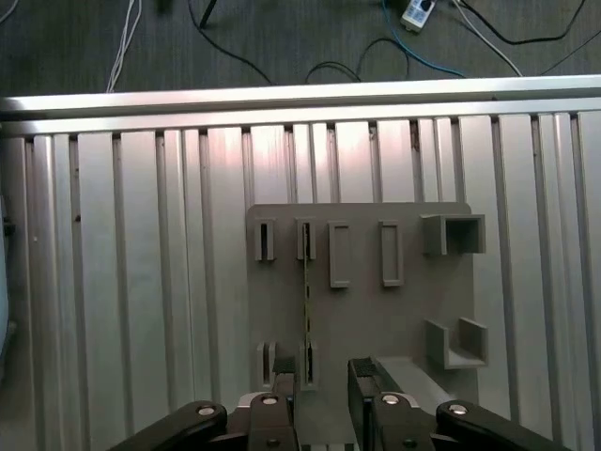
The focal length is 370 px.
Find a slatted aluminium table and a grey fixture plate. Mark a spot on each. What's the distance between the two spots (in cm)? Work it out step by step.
Slatted aluminium table: at (141, 282), depth ≈ 33.8 cm
Grey fixture plate: at (365, 311), depth ≈ 33.7 cm
Difference across the image ≈ 20.6 cm
Depth difference = 33.8 - 33.7 = 0.1 cm
Total distance = sqrt(difference across the image^2 + depth difference^2) = sqrt(20.6^2 + 0.1^2) = 20.6 cm
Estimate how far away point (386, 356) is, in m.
0.34
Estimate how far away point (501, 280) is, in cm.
35.0
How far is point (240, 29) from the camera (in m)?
1.20
